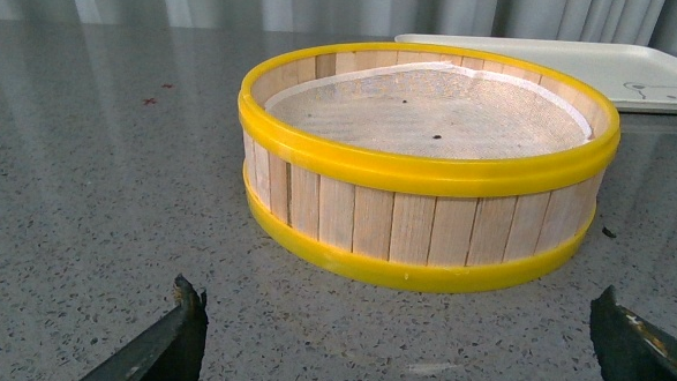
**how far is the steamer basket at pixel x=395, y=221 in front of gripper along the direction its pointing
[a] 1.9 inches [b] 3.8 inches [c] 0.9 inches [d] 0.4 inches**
[b]

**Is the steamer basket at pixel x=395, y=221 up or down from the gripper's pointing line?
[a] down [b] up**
[a]

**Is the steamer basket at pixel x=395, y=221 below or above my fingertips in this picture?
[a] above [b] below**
[a]

